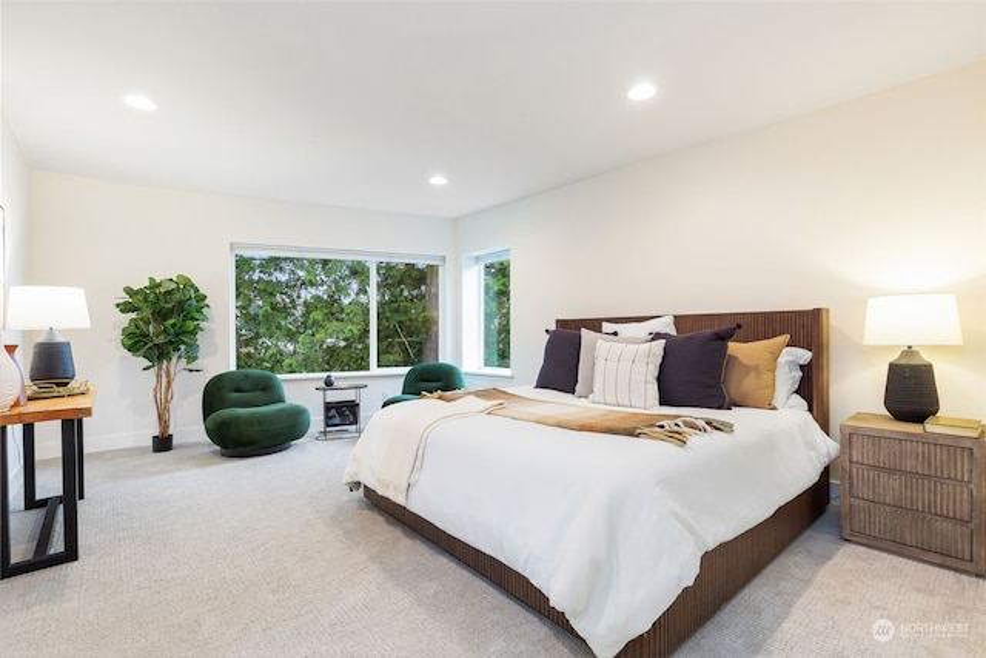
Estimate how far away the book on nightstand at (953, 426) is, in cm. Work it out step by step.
Endpoints: (923, 422), (983, 429)
Physical size ≈ 28.6 cm
Size in pixels = √((983 - 923)² + (429 - 422)²) = 60 px
Focal length ≈ 480 px
Depth = focal length × physical size / size in pixels = 480 × 28.6 / 60 = 228.8 cm
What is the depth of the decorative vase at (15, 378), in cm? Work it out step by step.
Endpoints: (6, 344), (6, 411)
Physical size ≈ 32.8 cm
Size in pixels = 411 - 344 = 67 px
Depth = focal length × physical size / size in pixels = 480 × 32.8 / 67 = 235.0 cm
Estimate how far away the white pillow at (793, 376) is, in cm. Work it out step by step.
Endpoints: (803, 348), (774, 407)
Physical size ≈ 39.3 cm
Size in pixels = √((803 - 774)² + (407 - 348)²) = 66 px
Depth = focal length × physical size / size in pixels = 480 × 39.3 / 66 = 285.8 cm
